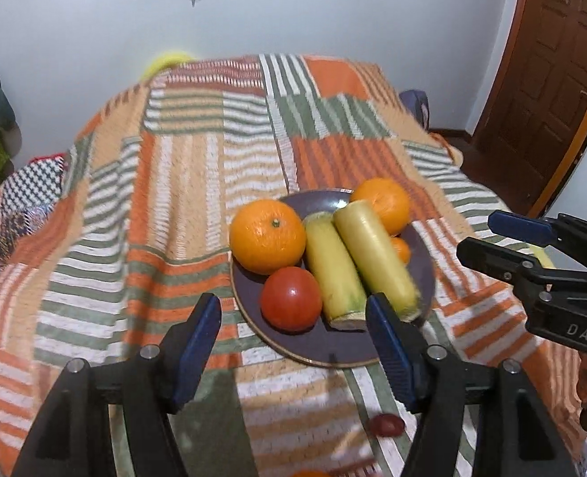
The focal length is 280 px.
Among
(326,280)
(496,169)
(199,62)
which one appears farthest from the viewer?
(496,169)

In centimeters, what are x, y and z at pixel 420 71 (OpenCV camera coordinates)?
(78.4, -101.9, 132.9)

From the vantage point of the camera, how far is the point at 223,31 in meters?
0.892

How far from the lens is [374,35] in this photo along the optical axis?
108.2 cm

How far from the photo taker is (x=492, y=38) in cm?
118.5

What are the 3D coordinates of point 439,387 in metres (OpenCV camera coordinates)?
(0.040, 0.042, 0.060)

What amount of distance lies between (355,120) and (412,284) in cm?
33.6

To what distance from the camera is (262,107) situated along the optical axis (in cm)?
41.8

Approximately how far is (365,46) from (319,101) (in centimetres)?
106.1

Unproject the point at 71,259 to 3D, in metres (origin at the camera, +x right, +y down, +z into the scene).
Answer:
(-0.241, 0.025, 0.225)

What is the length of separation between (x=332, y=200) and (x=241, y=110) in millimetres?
221

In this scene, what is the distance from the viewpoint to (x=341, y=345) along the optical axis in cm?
20.6

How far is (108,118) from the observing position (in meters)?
0.357

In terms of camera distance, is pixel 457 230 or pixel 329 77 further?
pixel 329 77

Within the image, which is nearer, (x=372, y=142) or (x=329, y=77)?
(x=372, y=142)

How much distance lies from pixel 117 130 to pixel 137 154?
11.4cm

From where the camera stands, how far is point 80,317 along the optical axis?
0.190 m

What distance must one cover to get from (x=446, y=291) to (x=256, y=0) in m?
1.237

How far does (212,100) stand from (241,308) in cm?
32.7

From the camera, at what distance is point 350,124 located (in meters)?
0.427

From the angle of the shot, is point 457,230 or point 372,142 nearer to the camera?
point 457,230

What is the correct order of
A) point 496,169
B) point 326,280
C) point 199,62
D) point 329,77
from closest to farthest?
point 326,280 < point 199,62 < point 329,77 < point 496,169

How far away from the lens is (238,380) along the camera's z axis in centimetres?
19.1
